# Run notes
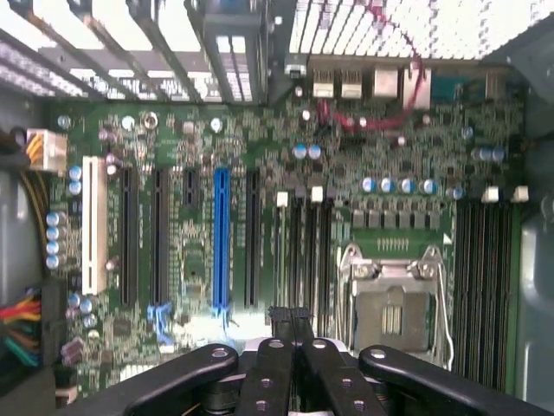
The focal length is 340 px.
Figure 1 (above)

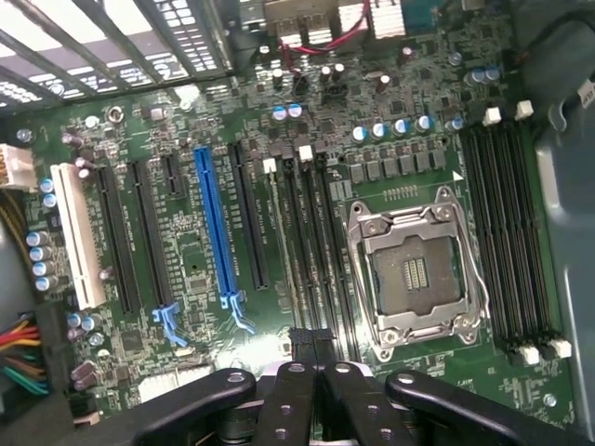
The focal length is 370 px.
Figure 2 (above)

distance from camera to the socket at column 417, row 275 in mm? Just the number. 230
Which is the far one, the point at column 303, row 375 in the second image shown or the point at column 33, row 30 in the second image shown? point at column 33, row 30 in the second image shown
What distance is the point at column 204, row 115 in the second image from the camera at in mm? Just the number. 226
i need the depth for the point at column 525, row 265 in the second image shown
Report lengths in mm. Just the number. 233
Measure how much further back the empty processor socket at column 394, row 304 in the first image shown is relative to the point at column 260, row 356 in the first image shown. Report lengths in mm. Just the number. 131
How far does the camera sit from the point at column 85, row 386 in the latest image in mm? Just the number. 220
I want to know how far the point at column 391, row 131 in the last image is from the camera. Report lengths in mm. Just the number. 229
